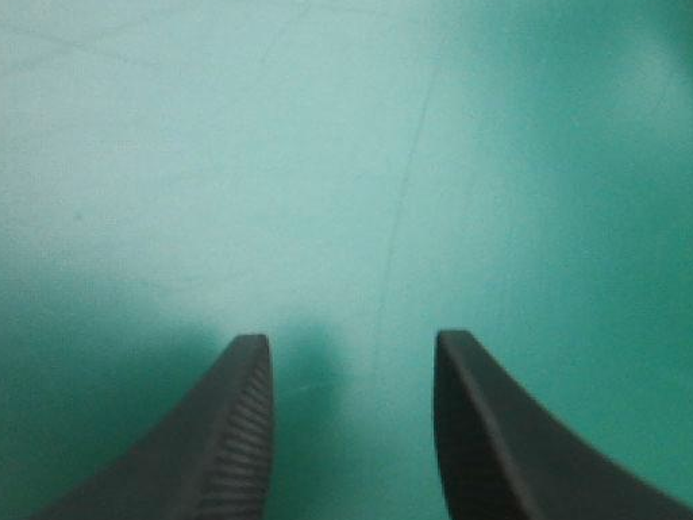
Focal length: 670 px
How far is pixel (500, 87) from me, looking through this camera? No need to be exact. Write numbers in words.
Eighteen centimetres
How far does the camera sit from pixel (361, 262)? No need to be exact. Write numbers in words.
Sixteen centimetres
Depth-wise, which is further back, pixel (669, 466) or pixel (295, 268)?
Pixel (669, 466)
